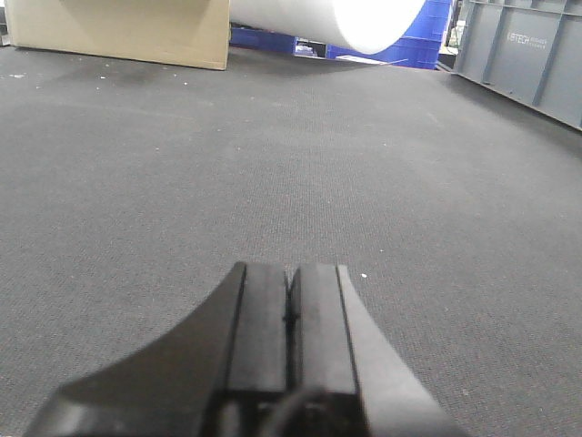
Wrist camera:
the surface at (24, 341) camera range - 26.2 cm
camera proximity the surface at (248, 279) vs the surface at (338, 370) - The surface at (338, 370)
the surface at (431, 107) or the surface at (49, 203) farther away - The surface at (431, 107)
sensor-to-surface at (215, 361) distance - 7.1 cm
